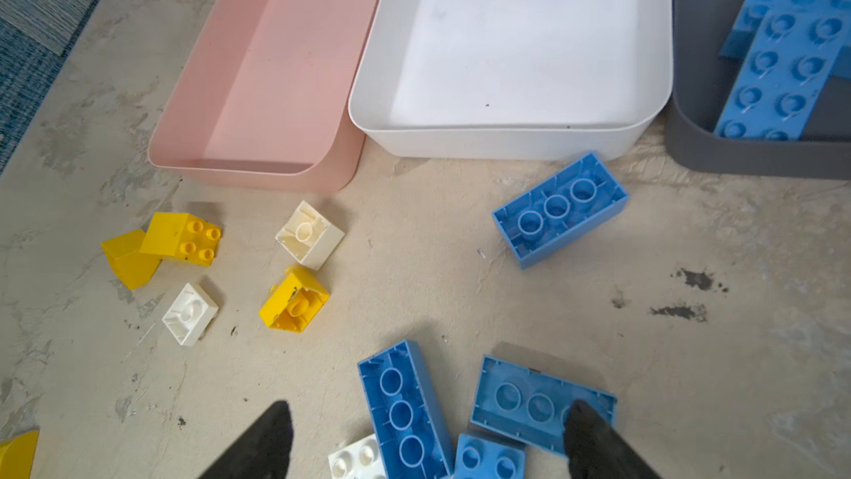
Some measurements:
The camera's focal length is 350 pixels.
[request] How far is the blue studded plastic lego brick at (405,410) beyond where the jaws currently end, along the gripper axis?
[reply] Close to 2.5 inches.
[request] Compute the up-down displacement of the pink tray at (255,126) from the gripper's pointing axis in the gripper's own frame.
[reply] About 1.0 inches up.
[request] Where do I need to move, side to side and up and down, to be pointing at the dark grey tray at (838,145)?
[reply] 6.6 inches to the right and 2.1 inches up to line up with the dark grey tray at (838,145).
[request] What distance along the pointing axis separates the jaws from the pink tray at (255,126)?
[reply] 10.3 inches forward.
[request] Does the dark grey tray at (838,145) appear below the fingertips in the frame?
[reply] No.
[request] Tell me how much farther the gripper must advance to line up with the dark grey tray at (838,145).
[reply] Roughly 3.0 inches.
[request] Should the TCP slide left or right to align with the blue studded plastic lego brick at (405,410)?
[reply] Looks like left.
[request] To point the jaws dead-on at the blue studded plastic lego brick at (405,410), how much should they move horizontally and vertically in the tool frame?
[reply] To line the gripper up with the blue studded plastic lego brick at (405,410) in its own frame, it should move 0.4 inches to the left and 3.0 inches down.
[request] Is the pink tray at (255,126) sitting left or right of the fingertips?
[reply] My answer: left.
